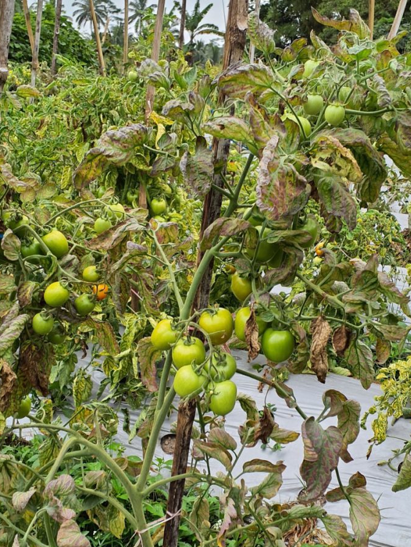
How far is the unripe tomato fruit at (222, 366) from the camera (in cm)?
78.7
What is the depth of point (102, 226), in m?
1.187
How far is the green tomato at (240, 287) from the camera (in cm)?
82.7
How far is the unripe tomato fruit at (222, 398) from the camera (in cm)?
76.2
